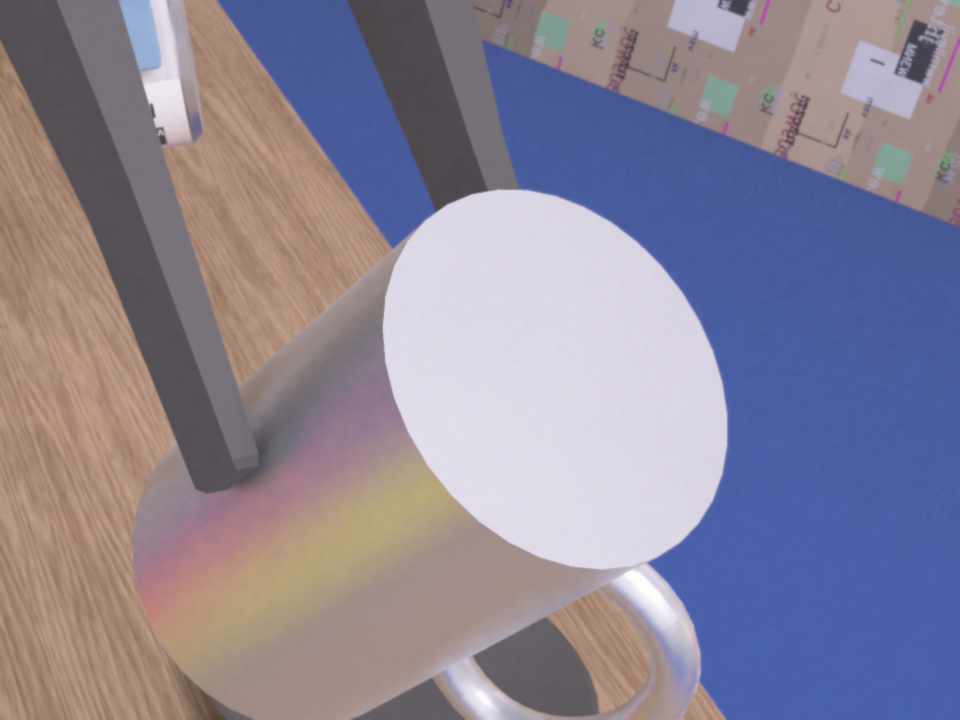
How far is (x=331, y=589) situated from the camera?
380mm

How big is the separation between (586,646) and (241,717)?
19.8 cm

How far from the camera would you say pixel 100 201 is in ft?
1.312

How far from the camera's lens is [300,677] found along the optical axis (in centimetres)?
41.0

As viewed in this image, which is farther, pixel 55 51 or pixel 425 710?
pixel 425 710

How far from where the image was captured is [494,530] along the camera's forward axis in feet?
1.130

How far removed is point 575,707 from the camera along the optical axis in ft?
2.863

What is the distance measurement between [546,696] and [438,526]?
1.799 ft

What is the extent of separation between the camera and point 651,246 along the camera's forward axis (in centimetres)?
322.8

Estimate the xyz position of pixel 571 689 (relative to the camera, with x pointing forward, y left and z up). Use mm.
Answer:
(883, -40, -144)

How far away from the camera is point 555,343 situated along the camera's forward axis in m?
0.368

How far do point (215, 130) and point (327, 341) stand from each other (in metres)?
0.985

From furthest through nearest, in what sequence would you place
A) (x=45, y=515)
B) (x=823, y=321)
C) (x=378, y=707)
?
1. (x=823, y=321)
2. (x=45, y=515)
3. (x=378, y=707)

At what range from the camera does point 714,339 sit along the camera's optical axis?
3001mm

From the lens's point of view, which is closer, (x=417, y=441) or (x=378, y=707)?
(x=417, y=441)

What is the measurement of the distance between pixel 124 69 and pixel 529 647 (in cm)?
55.0

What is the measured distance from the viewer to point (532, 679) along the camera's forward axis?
0.894m

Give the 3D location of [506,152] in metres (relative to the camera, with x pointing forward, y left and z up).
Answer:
(0.445, -0.006, 0.046)

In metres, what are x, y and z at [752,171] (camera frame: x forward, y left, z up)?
(3.608, -0.486, 0.336)

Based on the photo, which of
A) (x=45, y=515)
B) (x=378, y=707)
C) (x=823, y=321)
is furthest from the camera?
(x=823, y=321)

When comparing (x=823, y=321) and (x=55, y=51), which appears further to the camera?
(x=823, y=321)

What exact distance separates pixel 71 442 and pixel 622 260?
644mm

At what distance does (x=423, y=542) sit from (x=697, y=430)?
5.9cm
